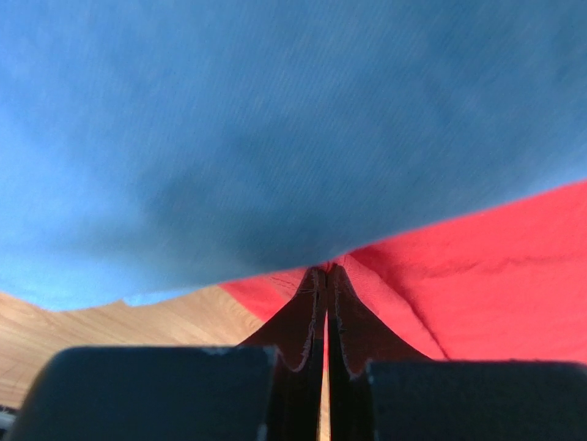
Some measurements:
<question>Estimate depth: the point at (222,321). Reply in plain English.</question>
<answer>The range from the camera to the point at (222,321) is 265 mm.</answer>
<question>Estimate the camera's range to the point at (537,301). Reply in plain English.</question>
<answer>The camera is separated from the point at (537,301) by 329 mm.</answer>
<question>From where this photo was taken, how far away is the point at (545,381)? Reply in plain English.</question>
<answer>Relative to the camera, the point at (545,381) sits at a depth of 30 mm.</answer>
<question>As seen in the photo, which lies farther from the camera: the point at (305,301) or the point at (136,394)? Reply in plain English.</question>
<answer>Out of the point at (305,301) and the point at (136,394), the one further from the camera is the point at (305,301).</answer>
